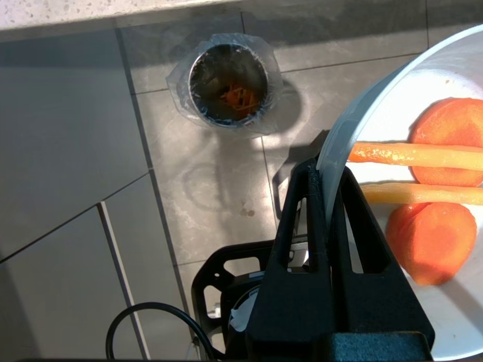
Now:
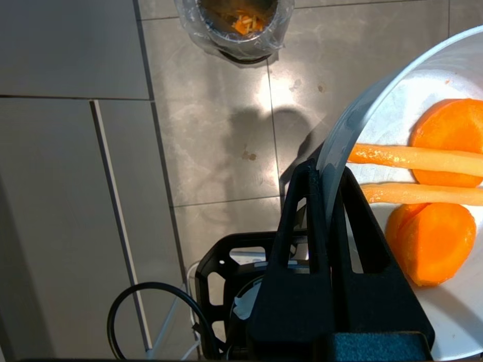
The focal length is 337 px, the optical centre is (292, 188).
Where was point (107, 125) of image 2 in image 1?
[114, 221]
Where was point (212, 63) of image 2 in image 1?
[206, 128]
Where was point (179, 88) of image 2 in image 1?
[176, 154]
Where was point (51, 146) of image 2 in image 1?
[69, 271]
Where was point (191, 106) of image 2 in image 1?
[188, 170]
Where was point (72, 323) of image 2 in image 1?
out of view
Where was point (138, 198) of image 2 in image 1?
[146, 277]
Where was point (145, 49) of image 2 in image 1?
[141, 121]
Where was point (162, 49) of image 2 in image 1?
[158, 119]
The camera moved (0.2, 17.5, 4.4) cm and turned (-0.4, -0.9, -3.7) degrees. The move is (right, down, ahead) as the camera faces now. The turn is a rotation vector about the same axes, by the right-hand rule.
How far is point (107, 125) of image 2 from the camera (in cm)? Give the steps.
Same point in image 1: (114, 221)
Lens distortion: small
Corrected for the turn = (114, 221) rotated by (0.4, 0.9, 3.7) degrees = (119, 207)
Parallax in y = 207 - 125 = 82 px
Pixels from centre = 207 - 188 = 19 px
Depth = (focal length · move down - pixels from centre · move ahead) / parallax = (337 · 17.5 - 19 · 4.4) / 82 = (5897.5 - 83.6) / 82 = 5813.9 / 82 = 70.9 cm
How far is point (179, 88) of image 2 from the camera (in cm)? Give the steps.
Same point in image 1: (176, 154)
Lens distortion: small
Corrected for the turn = (176, 154) rotated by (0.4, 0.9, 3.7) degrees = (184, 145)
Parallax in y = 145 - 88 = 57 px
Pixels from centre = 145 - 188 = -43 px
Depth = (focal length · move down - pixels from centre · move ahead) / parallax = (337 · 17.5 - (-43) · 4.4) / 57 = (5897.5 - (-189.2)) / 57 = 6086.7 / 57 = 106.8 cm
